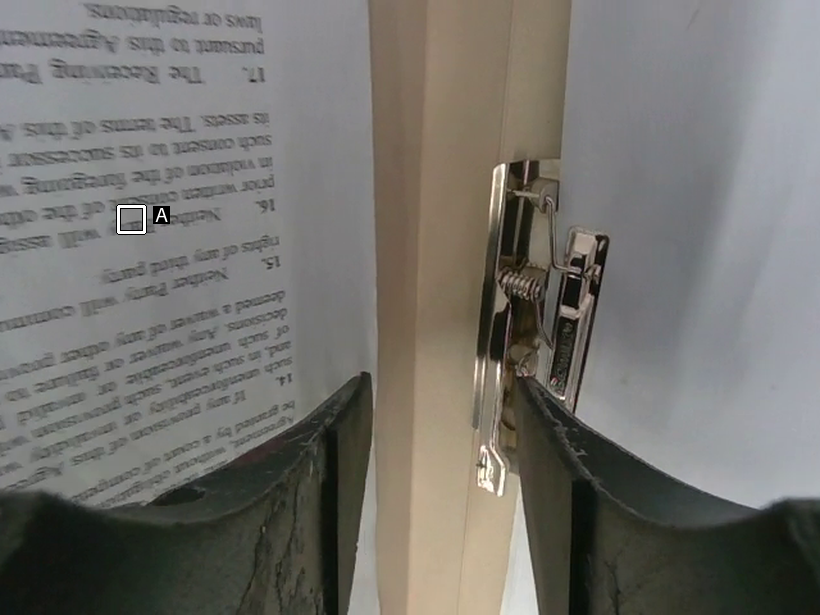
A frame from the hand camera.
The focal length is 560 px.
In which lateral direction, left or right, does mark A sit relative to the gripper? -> left
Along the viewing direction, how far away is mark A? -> around 10.7 centimeters
